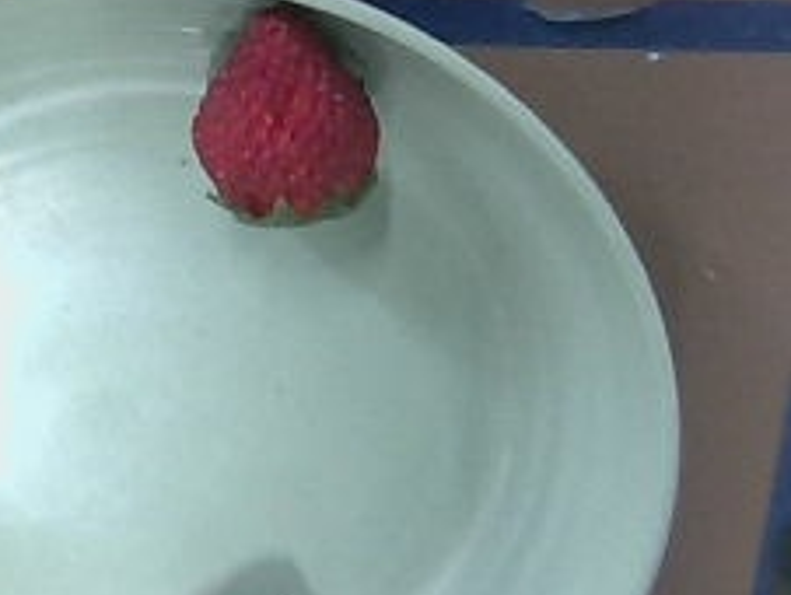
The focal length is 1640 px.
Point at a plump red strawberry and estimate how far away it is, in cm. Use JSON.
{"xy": [285, 131], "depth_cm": 26.9}
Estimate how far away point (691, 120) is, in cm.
29.7
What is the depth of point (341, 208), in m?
0.28
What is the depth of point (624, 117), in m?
0.30
